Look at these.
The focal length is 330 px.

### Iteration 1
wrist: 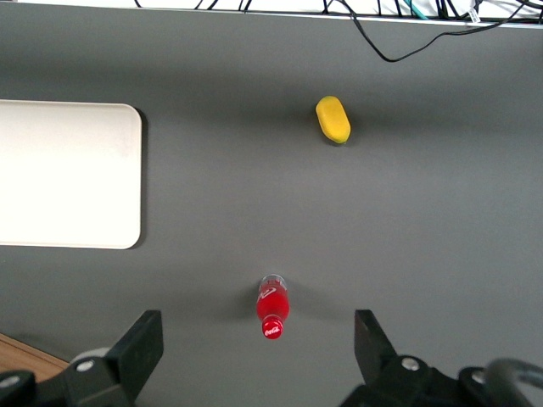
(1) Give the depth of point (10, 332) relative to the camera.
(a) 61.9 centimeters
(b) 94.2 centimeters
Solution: (a) 61.9 centimeters
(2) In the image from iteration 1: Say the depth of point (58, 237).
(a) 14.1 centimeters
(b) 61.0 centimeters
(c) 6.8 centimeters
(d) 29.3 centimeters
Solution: (b) 61.0 centimeters

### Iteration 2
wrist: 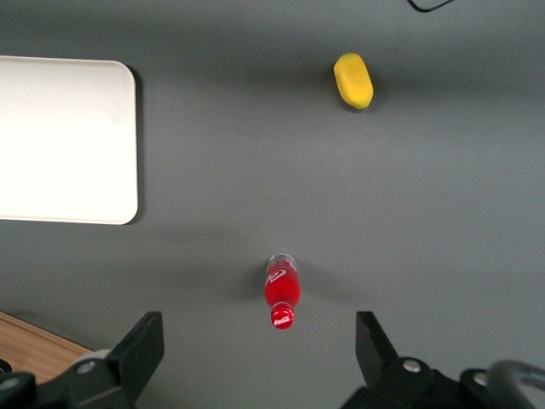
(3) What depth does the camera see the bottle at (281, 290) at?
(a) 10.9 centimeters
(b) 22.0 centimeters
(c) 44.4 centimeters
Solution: (c) 44.4 centimeters
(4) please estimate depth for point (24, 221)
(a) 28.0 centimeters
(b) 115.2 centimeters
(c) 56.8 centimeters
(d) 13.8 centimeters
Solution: (c) 56.8 centimeters
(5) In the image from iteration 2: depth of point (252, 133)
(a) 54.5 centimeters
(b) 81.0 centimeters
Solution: (a) 54.5 centimeters
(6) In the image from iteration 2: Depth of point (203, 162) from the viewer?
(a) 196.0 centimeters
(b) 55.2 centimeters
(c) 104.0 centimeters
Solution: (b) 55.2 centimeters
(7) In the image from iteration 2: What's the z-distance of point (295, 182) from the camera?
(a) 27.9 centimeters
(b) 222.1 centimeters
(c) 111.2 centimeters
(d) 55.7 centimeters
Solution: (d) 55.7 centimeters
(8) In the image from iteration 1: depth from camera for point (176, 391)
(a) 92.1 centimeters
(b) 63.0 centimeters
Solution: (b) 63.0 centimeters
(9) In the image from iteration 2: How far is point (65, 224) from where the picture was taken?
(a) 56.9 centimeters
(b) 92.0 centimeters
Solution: (a) 56.9 centimeters
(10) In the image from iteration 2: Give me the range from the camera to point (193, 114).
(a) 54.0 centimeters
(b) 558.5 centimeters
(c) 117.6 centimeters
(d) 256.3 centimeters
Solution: (a) 54.0 centimeters
